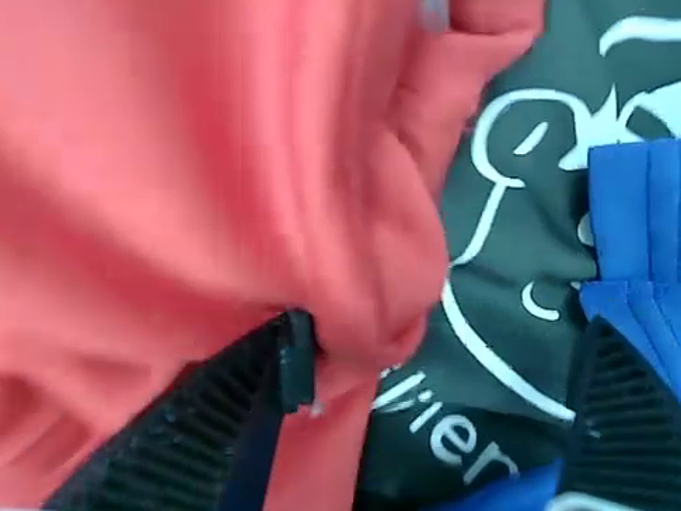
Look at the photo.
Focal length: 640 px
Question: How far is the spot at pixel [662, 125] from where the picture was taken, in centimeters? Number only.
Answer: 16.8

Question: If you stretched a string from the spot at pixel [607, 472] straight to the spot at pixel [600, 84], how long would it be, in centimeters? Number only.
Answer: 10.6

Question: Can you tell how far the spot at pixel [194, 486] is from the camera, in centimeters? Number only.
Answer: 8.7

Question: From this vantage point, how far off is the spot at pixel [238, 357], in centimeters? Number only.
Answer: 11.4

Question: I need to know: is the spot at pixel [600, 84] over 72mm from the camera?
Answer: Yes.

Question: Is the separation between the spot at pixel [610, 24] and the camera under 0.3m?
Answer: Yes.

